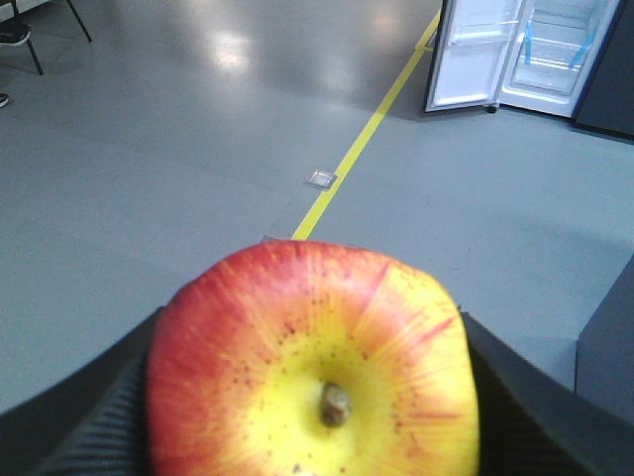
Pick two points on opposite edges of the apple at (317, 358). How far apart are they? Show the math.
Actual span ≈ 6.1 cm
Endpoints: (149, 358), (469, 358)
Apparent span = 469 - 149 = 320 px
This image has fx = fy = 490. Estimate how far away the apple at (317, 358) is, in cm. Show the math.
Depth = focal length × actual span / apparent span = 490 × 6.1 / 320 = 9.3 cm
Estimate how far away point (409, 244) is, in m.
1.78
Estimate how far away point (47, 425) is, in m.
0.07
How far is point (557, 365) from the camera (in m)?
1.42
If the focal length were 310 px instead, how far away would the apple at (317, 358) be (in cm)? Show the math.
Depth = focal length × actual span / apparent span = 310 × 6.1 / 320 = 5.9 cm
